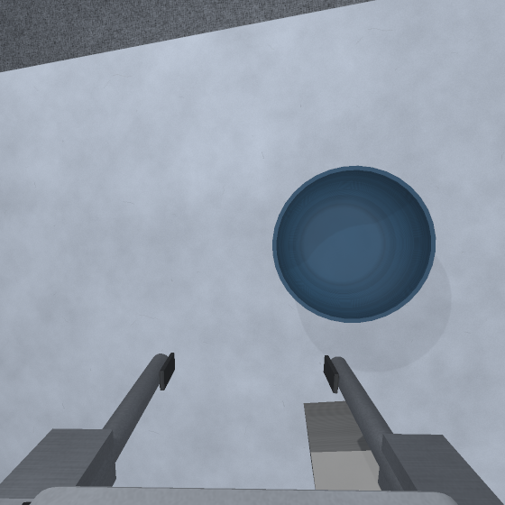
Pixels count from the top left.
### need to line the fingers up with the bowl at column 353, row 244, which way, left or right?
right

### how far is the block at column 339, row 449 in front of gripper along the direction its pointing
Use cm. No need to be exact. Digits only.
2

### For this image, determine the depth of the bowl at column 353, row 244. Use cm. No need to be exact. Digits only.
20

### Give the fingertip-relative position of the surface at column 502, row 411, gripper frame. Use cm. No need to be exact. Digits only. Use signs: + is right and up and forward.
+21, -8, +5

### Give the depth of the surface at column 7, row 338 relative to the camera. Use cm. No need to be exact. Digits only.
24

